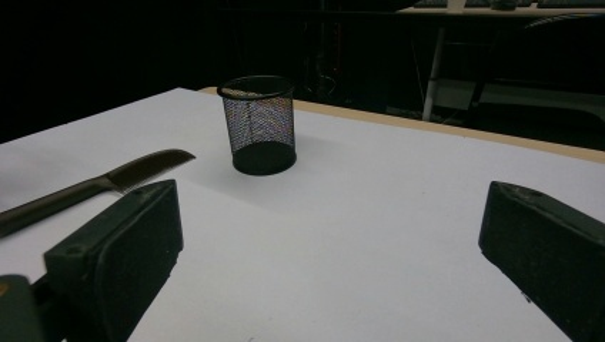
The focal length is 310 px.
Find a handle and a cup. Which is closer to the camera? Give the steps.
Handle: pixel (23, 215), depth: about 30.2 cm
Cup: pixel (266, 160), depth: about 36.5 cm
Comparison: 30.2 < 36.5
Closer to the camera: handle
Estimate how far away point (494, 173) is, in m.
0.360
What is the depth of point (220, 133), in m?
0.486
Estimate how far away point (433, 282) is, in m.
0.234
